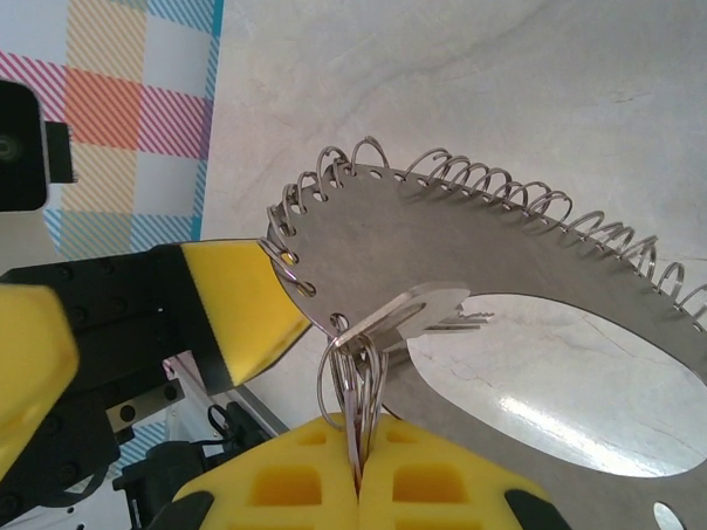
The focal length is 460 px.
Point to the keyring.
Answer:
[484, 248]

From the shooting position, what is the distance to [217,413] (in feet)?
1.934

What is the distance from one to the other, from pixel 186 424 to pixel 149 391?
584mm

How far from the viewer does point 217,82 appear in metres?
0.596

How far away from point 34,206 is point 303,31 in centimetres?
37.1

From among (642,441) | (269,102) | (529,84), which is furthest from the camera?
(269,102)

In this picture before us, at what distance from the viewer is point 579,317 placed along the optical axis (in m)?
0.254

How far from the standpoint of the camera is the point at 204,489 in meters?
0.064

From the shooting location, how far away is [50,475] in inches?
5.00

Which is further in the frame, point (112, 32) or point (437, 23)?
point (112, 32)

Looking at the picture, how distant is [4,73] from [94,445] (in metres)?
0.559

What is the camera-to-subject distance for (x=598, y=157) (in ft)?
0.808

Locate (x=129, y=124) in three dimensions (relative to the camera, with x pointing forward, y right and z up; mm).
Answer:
(607, -299, 187)

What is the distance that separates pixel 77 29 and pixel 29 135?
51.5cm

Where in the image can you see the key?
(407, 314)

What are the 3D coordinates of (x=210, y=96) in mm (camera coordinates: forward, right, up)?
(665, -209, 245)

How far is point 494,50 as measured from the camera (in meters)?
0.293

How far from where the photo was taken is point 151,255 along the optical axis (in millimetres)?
171
